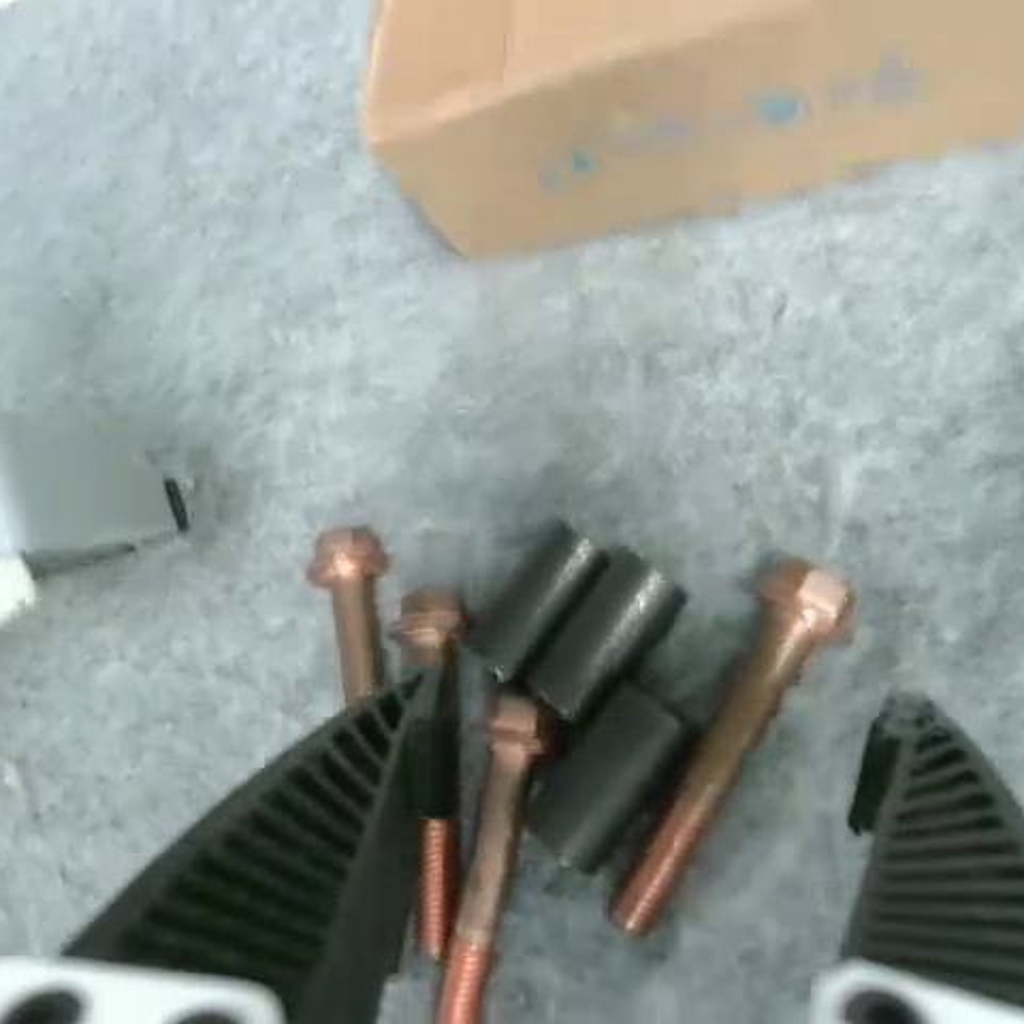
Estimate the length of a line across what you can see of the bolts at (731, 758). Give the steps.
True size: about 6.5 cm
Opposite edges: (669, 897), (818, 569)
Apparent size = sqrt((818 - 669)^2 + (897 - 569)^2) = 360 px
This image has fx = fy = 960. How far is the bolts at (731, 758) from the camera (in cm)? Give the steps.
Distance = focal length * true size / apparent size = 960 * 6.5 / 360 = 17.3 cm
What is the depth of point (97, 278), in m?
0.35
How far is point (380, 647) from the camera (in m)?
0.23
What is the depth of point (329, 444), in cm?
26.1
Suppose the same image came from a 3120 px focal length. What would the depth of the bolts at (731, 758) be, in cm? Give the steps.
Distance = focal length * true size / apparent size = 3120 * 6.5 / 360 = 56.3 cm
